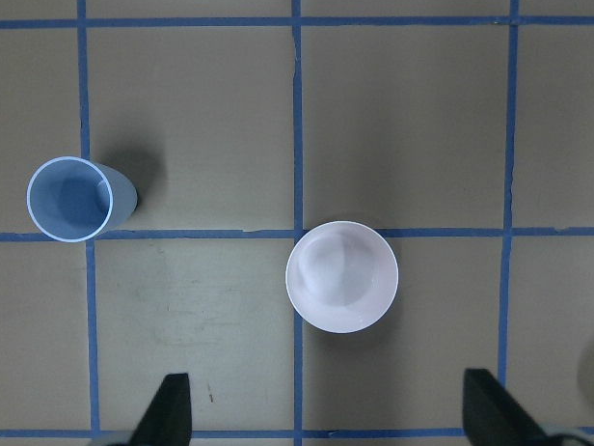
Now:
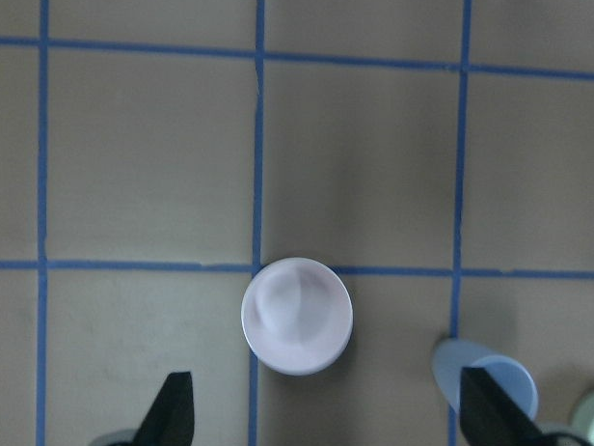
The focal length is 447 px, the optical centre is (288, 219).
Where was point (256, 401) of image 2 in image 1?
[302, 364]
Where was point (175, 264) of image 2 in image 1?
[217, 230]
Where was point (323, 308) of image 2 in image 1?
[368, 271]
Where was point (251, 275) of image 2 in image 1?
[294, 240]
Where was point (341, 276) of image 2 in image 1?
[387, 238]
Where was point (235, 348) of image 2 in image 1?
[280, 310]
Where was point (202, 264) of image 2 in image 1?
[245, 230]
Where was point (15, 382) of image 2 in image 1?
[71, 349]
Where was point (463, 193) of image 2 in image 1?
[514, 148]
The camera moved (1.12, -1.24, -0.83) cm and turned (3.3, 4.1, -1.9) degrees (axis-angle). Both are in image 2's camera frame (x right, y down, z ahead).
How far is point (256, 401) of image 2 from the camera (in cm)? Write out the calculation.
Match in image 1: (302, 364)
Lens distortion: small
Without the rotation = (302, 364) rotated by (-3.3, -4.1, 1.9) degrees = (265, 393)
Shift in x = 265 - 256 = 9 px, too small to triangulate
Estimated depth ≈ 52.1 cm
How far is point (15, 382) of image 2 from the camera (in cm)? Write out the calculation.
Match in image 1: (71, 349)
Lens distortion: small
Without the rotation = (71, 349) rotated by (-3.3, -4.1, 1.9) degrees = (20, 375)
Shift in y = 375 - 382 = -7 px, too small to triangulate
Estimated depth ≈ 50.1 cm
